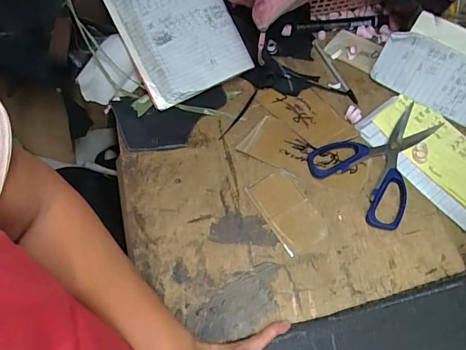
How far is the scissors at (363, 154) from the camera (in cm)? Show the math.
Edge pixels: (441, 125), (366, 213)
Physical size across the line of sight ≈ 14.3 cm
Apparent size = √((441 − 366)² + (213 − 125)²) = 116 px
Focal length ≈ 410 px
Distance = focal length × physical size ÷ apparent size = 410 × 14.3 ÷ 116 = 50.5 cm
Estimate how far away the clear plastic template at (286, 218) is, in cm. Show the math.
Edge pixels: (264, 176), (312, 246)
Physical size across the line of sight ≈ 10.0 cm
Apparent size = √((312 − 264)² + (246 − 176)²) = 85 px
Distance = focal length × physical size ÷ apparent size = 410 × 10.0 ÷ 85 = 48.2 cm
